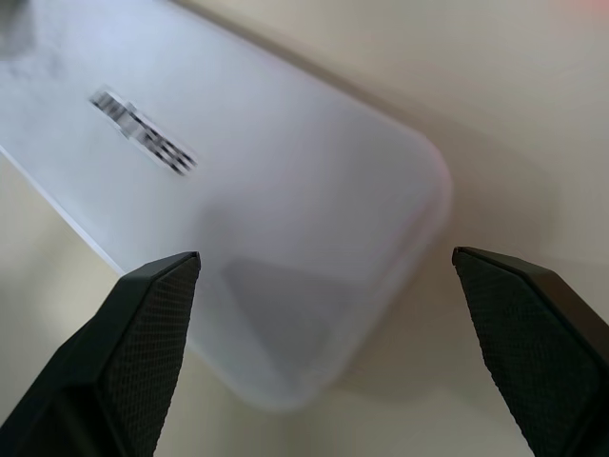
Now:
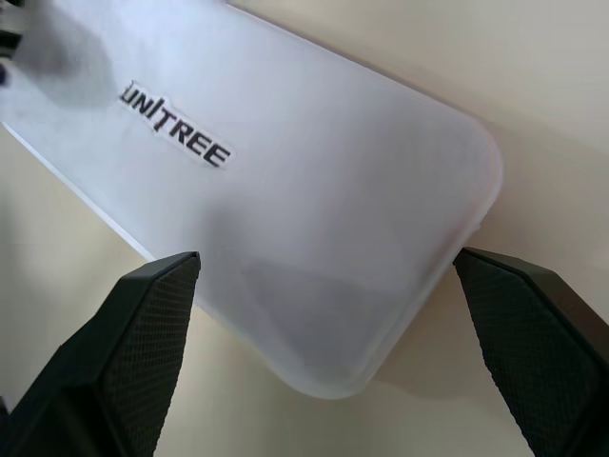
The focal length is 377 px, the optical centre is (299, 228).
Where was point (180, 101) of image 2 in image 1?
[149, 107]
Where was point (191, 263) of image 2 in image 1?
on the gripper
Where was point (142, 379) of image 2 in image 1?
on the gripper
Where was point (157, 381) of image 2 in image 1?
on the gripper
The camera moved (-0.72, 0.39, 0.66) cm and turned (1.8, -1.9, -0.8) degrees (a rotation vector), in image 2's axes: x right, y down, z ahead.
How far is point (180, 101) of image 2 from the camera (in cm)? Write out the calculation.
In image 1: (149, 107)
Lens distortion: small
With the camera's turn undone = (149, 107) rotated by (-1.8, 1.9, 0.8) degrees = (166, 119)
Disparity in y = 119 - 101 = 18 px
Pixels from centre = 119 - 228 = -109 px
Depth = (focal length · move down - pixels from centre · move ahead) / disparity = (377 · 0.39 - (-109) · 0.66) / 18 = (147.03 - (-71.94)) / 18 = 218.97 / 18 = 12.2 cm
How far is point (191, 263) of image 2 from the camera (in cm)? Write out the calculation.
In image 1: it moves with the camera, so can't triangulate
Depth ≈ 9.4 cm
